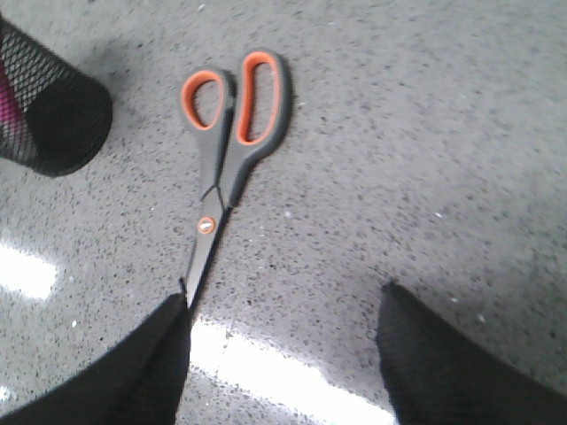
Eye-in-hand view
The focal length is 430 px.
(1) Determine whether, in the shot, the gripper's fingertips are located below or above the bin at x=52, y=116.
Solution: below
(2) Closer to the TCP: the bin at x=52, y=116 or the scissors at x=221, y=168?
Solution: scissors
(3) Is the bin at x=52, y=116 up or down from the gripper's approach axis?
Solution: up
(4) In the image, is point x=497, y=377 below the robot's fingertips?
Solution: yes
